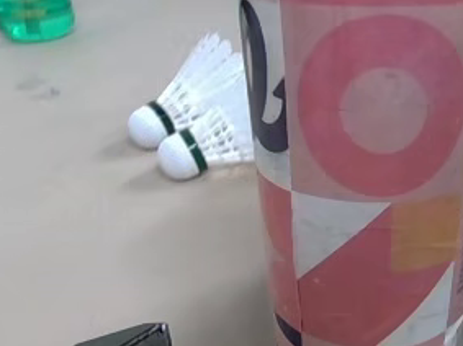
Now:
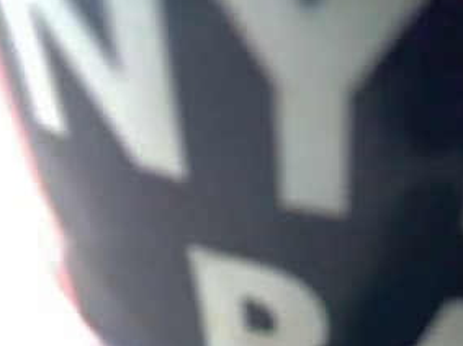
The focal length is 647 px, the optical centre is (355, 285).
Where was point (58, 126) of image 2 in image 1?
out of view
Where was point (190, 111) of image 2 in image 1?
out of view
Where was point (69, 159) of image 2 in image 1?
out of view
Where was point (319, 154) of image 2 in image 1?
out of view
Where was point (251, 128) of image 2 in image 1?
out of view
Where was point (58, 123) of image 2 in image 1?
out of view
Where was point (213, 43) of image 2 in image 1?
out of view
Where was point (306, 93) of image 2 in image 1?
out of view
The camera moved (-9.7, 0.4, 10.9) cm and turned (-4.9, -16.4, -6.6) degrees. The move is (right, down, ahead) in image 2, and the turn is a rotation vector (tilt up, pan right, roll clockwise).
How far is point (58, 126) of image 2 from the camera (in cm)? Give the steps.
Match in image 1: out of view, so can't triangulate
Estimated depth ≈ 4.2 cm
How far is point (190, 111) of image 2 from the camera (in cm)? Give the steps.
Match in image 1: out of view, so can't triangulate
Estimated depth ≈ 3.8 cm
